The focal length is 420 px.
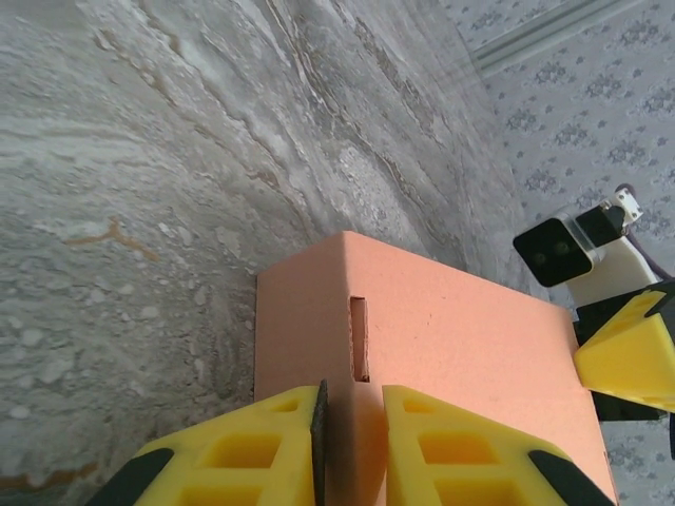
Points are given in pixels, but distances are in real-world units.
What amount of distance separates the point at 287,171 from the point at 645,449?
2.474 ft

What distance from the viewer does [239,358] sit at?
0.118 meters

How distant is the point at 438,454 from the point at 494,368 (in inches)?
2.82

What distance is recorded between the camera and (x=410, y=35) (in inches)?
14.62

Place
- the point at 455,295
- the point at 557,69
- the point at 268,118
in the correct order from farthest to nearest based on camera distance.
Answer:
1. the point at 557,69
2. the point at 268,118
3. the point at 455,295

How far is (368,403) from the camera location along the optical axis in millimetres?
91

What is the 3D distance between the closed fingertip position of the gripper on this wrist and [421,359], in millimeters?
27

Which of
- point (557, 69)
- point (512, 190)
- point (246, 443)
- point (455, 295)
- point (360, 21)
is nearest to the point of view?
point (246, 443)

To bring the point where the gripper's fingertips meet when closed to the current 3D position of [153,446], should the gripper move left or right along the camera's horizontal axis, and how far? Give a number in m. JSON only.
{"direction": "left", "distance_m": 0.031}

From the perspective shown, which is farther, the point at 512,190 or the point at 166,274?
the point at 512,190

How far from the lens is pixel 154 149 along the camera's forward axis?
4.44 inches

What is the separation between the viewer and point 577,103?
0.678m

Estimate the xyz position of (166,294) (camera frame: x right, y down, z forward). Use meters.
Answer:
(-0.045, 0.010, 0.104)

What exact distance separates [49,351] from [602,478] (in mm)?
195

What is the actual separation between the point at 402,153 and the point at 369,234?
3.67 inches

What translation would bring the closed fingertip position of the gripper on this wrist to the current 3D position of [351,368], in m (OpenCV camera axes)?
(0.001, -0.009, 0.000)

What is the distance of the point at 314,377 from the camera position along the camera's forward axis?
0.100 meters

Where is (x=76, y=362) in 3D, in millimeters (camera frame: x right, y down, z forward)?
(-54, 22, 83)

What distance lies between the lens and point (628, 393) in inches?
6.75

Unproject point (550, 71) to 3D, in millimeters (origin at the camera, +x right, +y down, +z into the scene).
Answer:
(356, -313, 703)

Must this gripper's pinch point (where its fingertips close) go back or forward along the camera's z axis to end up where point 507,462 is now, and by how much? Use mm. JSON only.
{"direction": "back", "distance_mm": 34}

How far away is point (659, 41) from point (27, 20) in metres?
0.806

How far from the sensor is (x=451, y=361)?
0.391 ft

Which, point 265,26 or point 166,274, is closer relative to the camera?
point 166,274

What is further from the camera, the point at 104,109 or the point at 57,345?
the point at 104,109

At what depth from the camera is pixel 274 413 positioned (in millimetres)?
75
